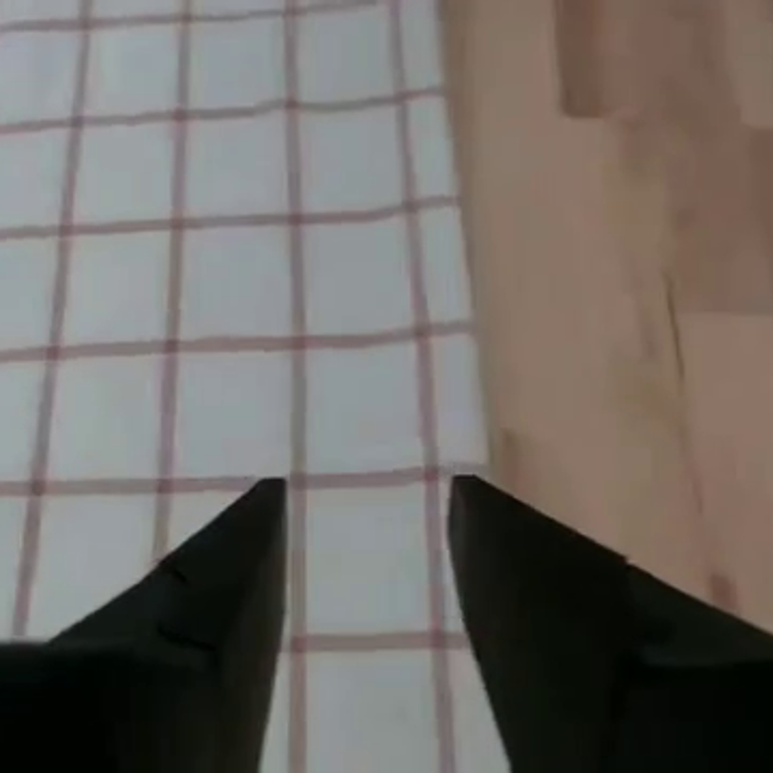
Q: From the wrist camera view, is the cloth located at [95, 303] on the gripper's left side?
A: Yes
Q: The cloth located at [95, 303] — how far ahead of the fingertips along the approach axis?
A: Around 23.3 centimeters
